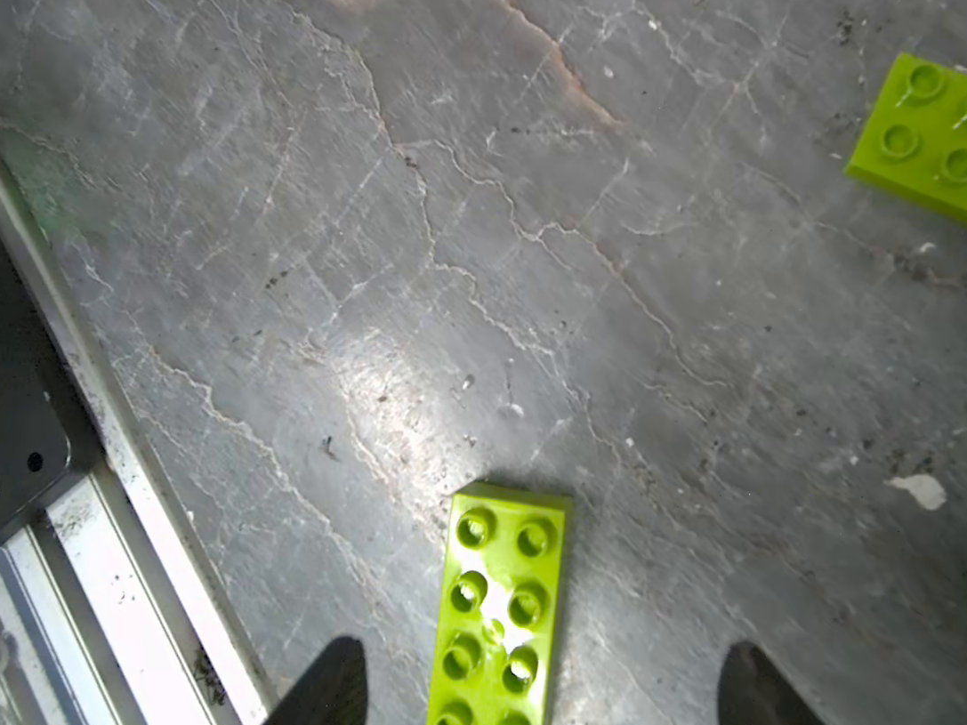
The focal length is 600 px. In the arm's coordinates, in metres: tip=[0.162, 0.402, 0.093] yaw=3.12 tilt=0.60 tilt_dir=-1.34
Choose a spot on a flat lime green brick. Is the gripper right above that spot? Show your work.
Flat lime green brick: pixel (495, 624)
Where the gripper would land: (587, 543)
Gap right in the image ≈ -0.023 m
Gap up in the image ≈ -0.016 m
Image right, in the arm's axes = (cos(yaw), sin(yaw)) = (cos(3.12), sin(3.12)) = (-1.000, 0.022)
Image up, in the arm's axes = (-sin(yaw), cos(yaw)) = (-0.022, -1.000)
Move = gap right * image right + gap up * image up = -0.023 * (-1.000, 0.022) + (-0.016) * (-0.022, -1.000) = (0.023, 0.015) m
New position = tip + move = (0.162, 0.402) + (0.023, 0.015) = (0.185, 0.417) m
Length of the move = sqrt(0.023^2 + 0.015^2) = 0.027 m
Lined up (within 0.02 m)? 0.027 >= 0.02, so no
